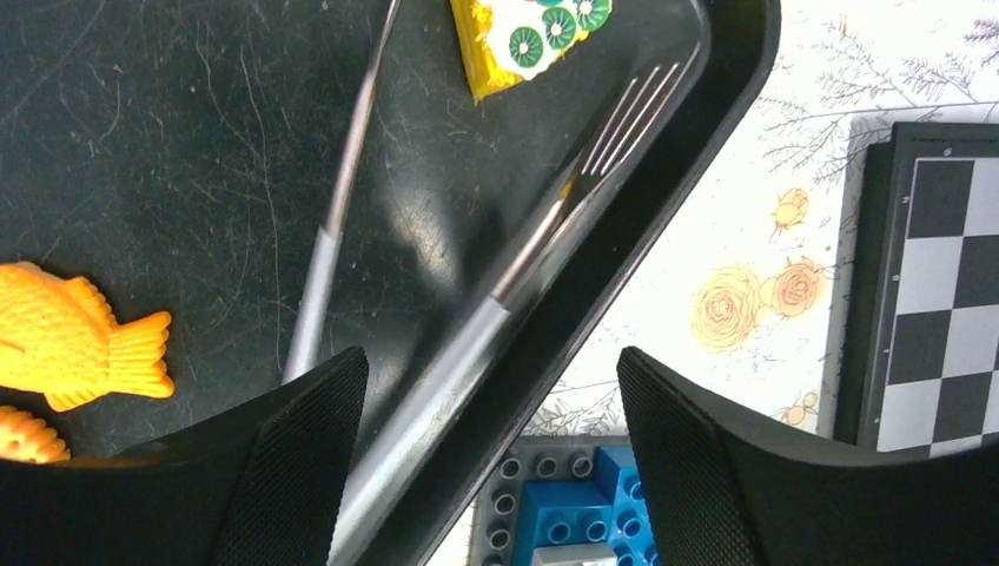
Question: Suppose a camera move to centre the round orange cookie is too small. Which side of centre will the round orange cookie still be on, left or right?
Answer: left

Question: In a y-up frame laid over the photo, is the y component of the offset vector from the orange fish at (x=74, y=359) toward the round orange cookie positive or negative?
Answer: negative

Question: Suppose someone pokes the round orange cookie so it slides right in the picture; does it go toward the centre or away from the centre of the frame?
Answer: toward the centre

Question: To open up the sideways distance to the orange fish, should the arm shift left or right as seen by the wrist camera?
Answer: right

